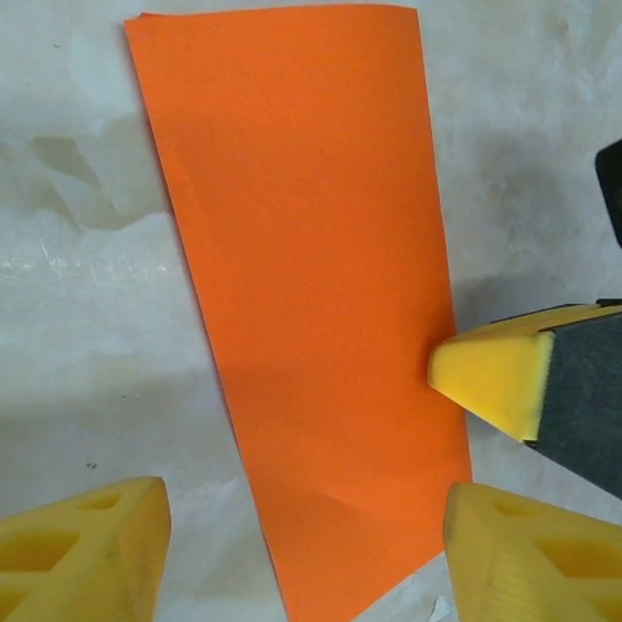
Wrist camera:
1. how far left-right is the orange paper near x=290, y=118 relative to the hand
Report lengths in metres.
Left 0.005 m
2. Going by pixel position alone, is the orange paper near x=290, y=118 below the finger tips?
No
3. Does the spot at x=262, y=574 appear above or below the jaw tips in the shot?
Below
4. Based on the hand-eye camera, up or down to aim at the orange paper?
Up
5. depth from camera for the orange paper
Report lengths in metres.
Around 0.147 m
